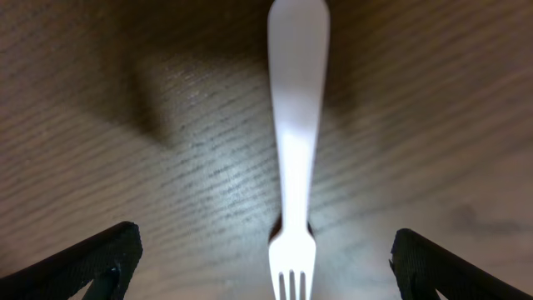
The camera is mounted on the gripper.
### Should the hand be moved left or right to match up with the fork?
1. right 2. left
1

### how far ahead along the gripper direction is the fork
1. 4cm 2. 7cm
1

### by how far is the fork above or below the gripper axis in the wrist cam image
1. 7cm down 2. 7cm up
2

